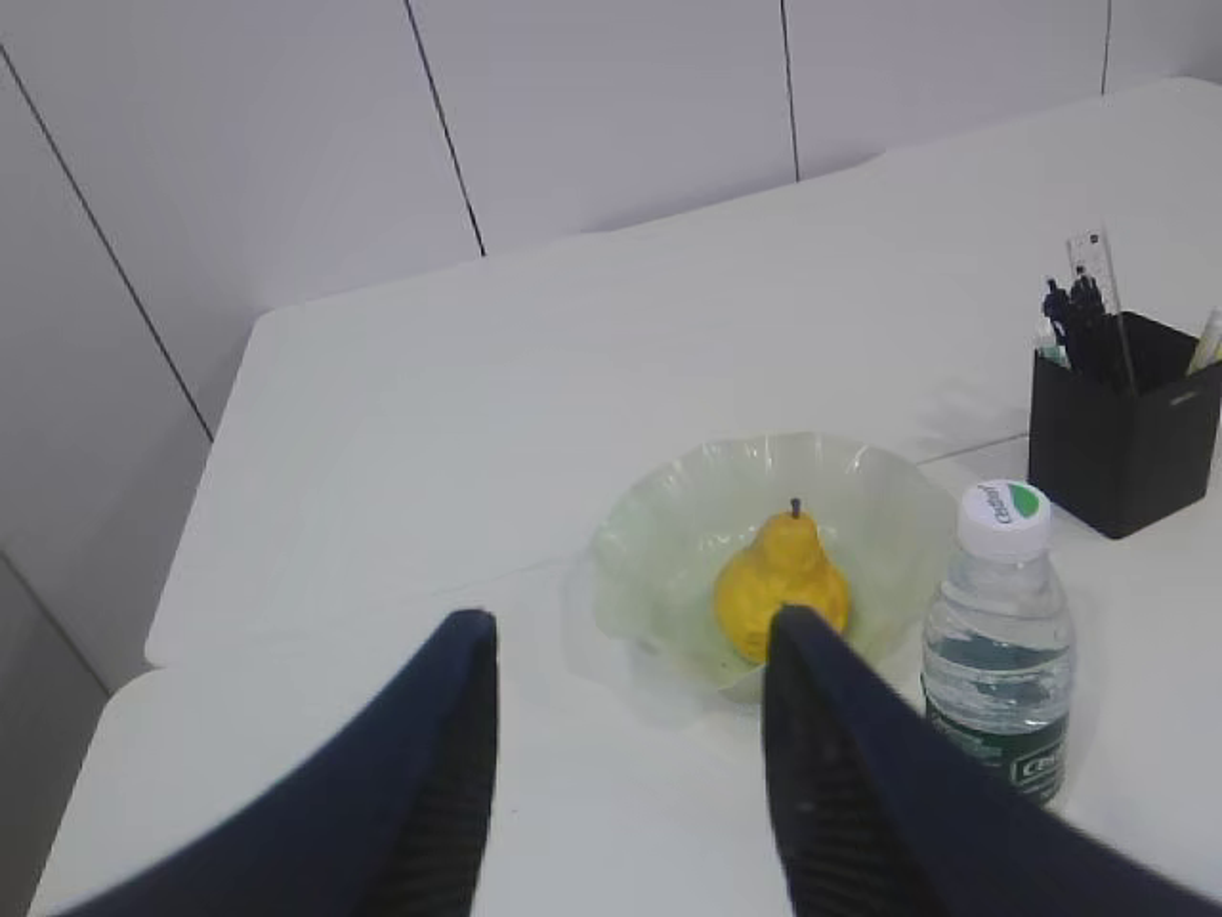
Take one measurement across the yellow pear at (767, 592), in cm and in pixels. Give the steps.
Real size ≈ 6.9 cm
Edges: (719, 618), (828, 559)
Size in the image = √((828 − 719)² + (618 − 559)²) = 124 px
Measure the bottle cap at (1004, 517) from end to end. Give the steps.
Real size ≈ 3.3 cm
Edges: (999, 561), (1010, 479)
Size in the image = √((1010 − 999)² + (561 − 479)²) = 83 px
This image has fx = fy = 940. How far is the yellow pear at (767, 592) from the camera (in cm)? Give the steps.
Distance from the camera = focal length × real size ÷ size in the image = 940 × 6.9 ÷ 124 = 52.3 cm
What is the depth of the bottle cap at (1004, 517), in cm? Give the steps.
Distance from the camera = focal length × real size ÷ size in the image = 940 × 3.3 ÷ 83 = 37.4 cm
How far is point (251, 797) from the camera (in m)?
0.546
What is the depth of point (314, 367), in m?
1.006
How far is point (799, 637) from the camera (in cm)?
10.7
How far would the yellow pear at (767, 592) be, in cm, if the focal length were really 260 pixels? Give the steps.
Distance from the camera = focal length × real size ÷ size in the image = 260 × 6.9 ÷ 124 = 14.5 cm
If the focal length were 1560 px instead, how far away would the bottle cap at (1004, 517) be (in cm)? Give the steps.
Distance from the camera = focal length × real size ÷ size in the image = 1560 × 3.3 ÷ 83 = 62.0 cm
